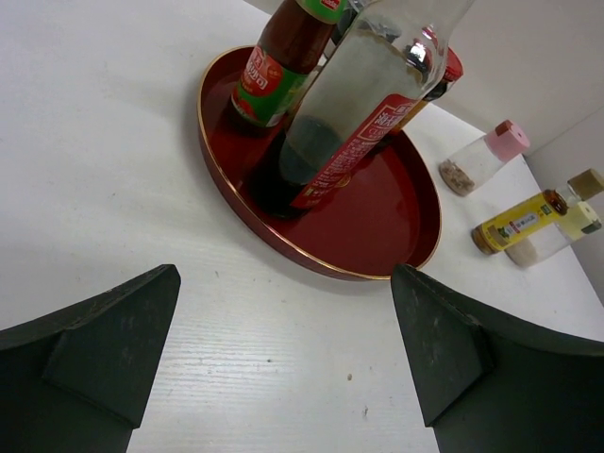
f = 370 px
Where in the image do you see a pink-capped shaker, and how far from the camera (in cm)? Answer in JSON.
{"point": [486, 160], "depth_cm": 49.9}
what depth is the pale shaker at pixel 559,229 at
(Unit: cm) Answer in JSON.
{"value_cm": 48.1}
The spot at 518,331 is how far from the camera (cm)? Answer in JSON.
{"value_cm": 7.7}
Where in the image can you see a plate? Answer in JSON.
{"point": [377, 212]}
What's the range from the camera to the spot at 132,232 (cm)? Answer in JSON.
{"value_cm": 25.7}
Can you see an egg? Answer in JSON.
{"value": false}
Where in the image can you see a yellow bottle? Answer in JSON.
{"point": [519, 224]}
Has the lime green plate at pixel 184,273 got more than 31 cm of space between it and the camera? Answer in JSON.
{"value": null}
